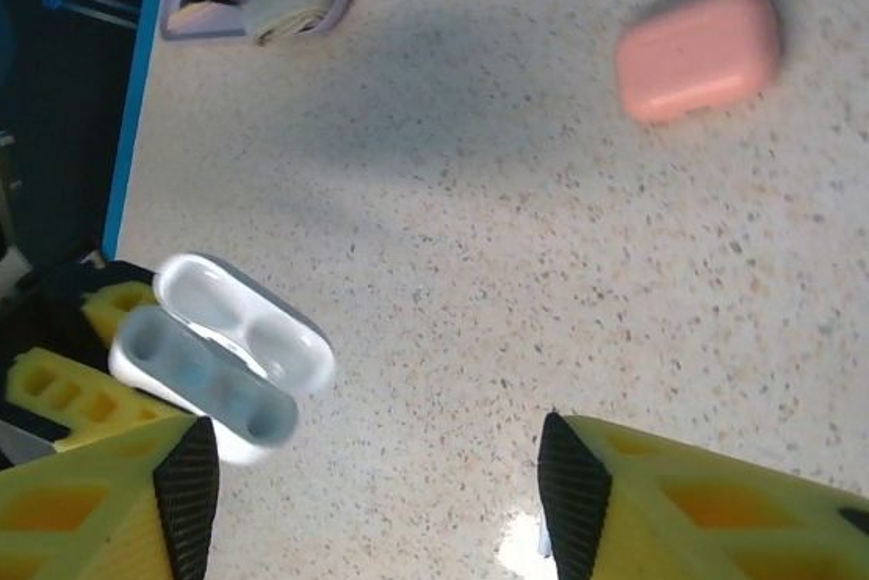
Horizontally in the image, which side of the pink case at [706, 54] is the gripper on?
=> left
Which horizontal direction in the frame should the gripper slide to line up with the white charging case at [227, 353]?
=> left
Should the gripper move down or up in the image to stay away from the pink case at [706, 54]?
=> down
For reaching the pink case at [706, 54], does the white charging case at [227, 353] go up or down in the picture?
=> up
